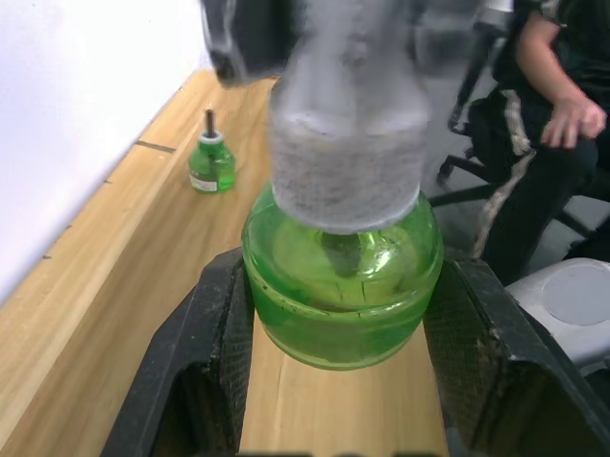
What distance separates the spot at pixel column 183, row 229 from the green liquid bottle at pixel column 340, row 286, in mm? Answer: 271 mm.
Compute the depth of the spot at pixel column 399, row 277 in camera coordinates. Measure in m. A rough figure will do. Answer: 0.07 m.
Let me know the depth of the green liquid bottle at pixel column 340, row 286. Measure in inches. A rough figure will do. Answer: 3 in.
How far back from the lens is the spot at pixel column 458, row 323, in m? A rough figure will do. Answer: 0.07 m.
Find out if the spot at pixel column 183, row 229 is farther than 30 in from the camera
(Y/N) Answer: N.
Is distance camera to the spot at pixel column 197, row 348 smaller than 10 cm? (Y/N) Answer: Y.
